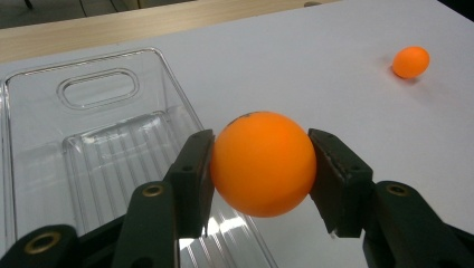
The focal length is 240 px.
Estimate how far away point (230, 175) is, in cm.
7.1
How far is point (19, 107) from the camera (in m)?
0.166
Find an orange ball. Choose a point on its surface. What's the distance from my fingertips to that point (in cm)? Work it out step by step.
Where the fingertips would meet: pixel (257, 150), depth ≈ 11.4 cm
Orange ball: pixel (264, 155), depth ≈ 6.6 cm
Forward = object depth − fingertip depth = 6.6 − 11.4 = -4.8 cm
Right of the fingertips ≈ -0.2 cm
Down from the fingertips ≈ -0.2 cm
Straight-line distance = √(forward² + right² + down²) = √((-4.8)² + (-0.2)² + (-0.2)²) = 4.8 cm
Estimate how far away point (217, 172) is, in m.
0.078
